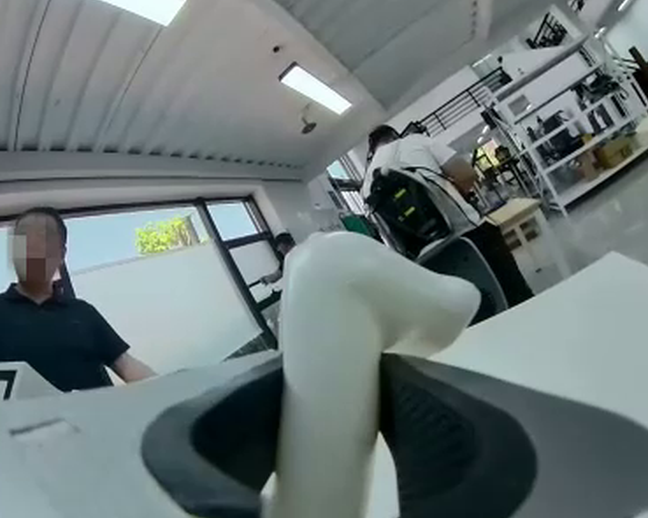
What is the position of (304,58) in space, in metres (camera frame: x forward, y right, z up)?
(2.084, -0.211, 1.893)

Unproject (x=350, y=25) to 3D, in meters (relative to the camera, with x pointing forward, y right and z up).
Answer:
(1.883, 0.219, 2.162)

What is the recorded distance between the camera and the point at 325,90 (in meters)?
2.182

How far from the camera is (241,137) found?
9.376ft

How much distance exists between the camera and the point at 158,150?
2.260 meters

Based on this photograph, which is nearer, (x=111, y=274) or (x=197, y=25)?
(x=197, y=25)

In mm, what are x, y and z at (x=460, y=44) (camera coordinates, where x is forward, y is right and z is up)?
(2868, 2045, 3174)

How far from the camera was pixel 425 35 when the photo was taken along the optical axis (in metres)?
2.438

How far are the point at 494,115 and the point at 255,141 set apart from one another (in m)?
3.434

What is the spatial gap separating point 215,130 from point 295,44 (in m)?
1.212

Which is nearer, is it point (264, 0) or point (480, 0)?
point (264, 0)

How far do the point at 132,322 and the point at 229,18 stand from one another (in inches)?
101.39

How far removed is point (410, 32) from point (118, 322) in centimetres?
422.2

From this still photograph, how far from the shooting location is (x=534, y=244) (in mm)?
2465

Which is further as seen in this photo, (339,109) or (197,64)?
(339,109)

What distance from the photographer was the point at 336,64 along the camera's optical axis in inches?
82.99

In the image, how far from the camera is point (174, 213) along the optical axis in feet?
9.193

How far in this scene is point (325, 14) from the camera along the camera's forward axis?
1660 mm

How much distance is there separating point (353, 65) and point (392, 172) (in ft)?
7.792

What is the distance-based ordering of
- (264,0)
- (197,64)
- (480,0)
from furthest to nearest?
(480,0), (197,64), (264,0)

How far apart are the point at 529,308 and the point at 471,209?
0.663 metres

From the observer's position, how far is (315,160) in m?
4.380

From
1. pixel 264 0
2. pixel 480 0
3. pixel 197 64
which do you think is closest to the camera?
pixel 264 0
